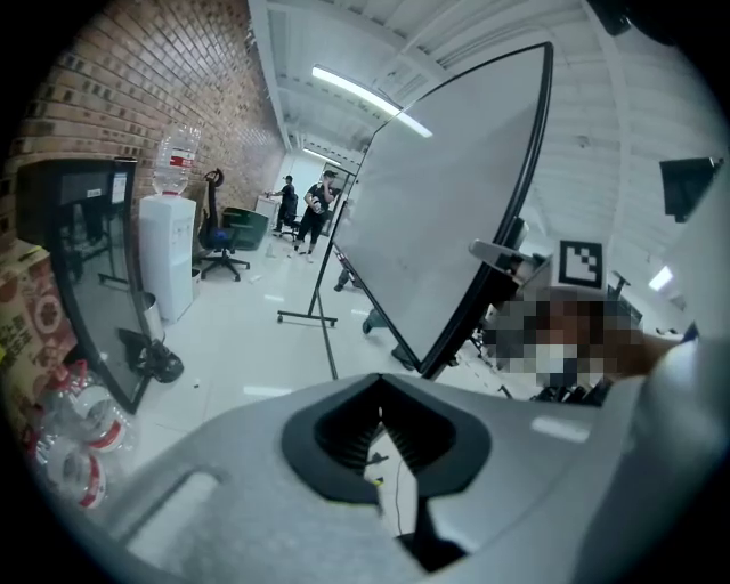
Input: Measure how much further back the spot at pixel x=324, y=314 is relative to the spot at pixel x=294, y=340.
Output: 1.6 ft
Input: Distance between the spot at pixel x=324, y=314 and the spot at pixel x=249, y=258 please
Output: 4.8 ft
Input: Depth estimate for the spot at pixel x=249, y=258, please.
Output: 7.0 ft
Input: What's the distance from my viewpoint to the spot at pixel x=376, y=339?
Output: 5.6 ft
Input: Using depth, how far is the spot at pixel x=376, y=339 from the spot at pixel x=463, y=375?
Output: 3.4 ft
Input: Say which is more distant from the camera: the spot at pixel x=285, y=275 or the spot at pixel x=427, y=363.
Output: the spot at pixel x=285, y=275
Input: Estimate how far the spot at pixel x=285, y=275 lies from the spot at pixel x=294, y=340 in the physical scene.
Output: 3.8 ft
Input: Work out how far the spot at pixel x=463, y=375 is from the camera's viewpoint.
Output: 5.3 ft
